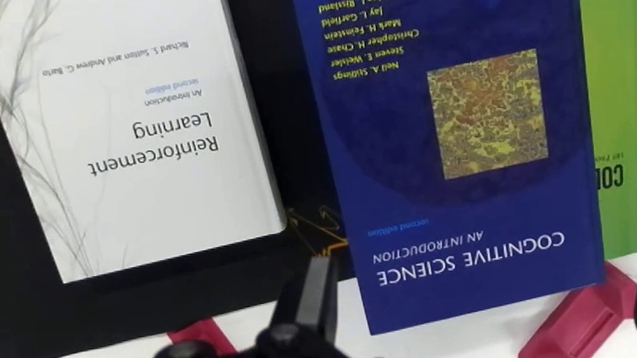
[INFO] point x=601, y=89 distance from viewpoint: 401 millimetres
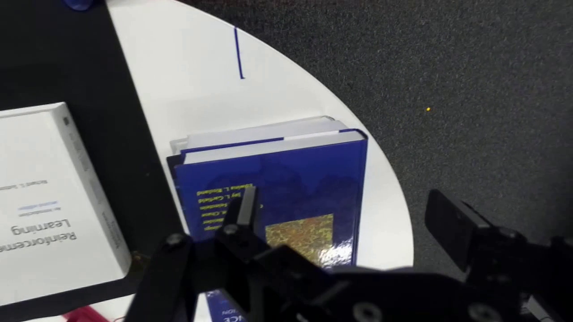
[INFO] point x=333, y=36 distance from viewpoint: 1093 millimetres
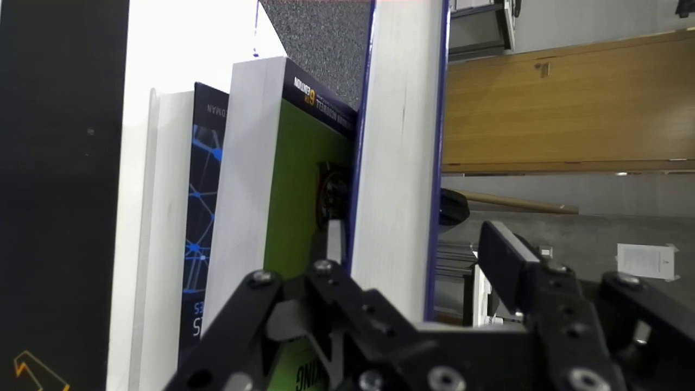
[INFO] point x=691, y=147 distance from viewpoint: 2742 millimetres
